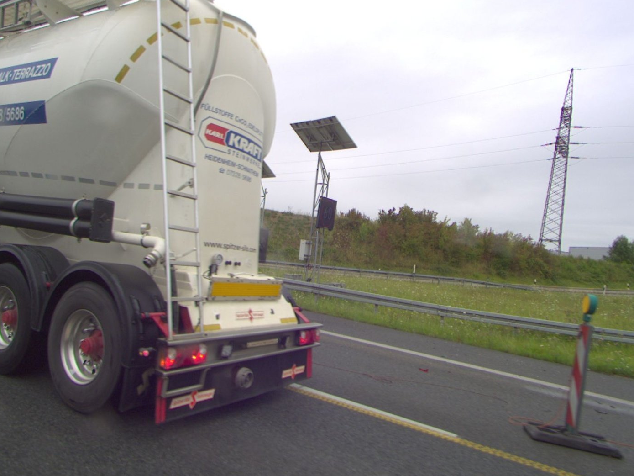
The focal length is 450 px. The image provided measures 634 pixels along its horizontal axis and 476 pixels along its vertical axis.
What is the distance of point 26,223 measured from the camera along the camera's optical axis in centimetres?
436

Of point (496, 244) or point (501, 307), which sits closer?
point (501, 307)

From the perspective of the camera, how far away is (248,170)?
4.07 m

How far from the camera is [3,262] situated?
15.0ft

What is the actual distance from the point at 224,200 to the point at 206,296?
3.65 feet

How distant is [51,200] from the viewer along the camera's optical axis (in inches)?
175

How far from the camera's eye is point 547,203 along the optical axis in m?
77.7

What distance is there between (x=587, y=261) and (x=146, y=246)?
2696 inches

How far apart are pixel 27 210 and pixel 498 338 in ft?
34.7

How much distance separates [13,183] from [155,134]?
2.06 meters

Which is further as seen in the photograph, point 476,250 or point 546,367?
point 476,250

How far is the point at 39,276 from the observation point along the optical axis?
400 cm

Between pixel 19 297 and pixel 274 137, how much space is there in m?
2.78

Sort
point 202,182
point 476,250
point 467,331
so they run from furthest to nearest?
point 476,250
point 467,331
point 202,182

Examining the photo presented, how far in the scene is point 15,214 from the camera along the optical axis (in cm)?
427

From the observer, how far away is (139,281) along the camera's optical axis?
3581 millimetres

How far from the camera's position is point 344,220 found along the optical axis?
49.5 meters

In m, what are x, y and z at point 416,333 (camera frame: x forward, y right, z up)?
(11.67, 2.59, -2.38)

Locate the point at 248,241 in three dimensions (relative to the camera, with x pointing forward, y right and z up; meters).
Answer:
(4.06, -0.62, -0.03)

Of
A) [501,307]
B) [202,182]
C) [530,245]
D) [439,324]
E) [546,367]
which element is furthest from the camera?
[530,245]

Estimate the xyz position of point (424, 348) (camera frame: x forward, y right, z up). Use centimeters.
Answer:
(918, 220, -218)

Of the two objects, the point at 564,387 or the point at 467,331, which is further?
the point at 467,331

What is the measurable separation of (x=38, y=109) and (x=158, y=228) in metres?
1.54
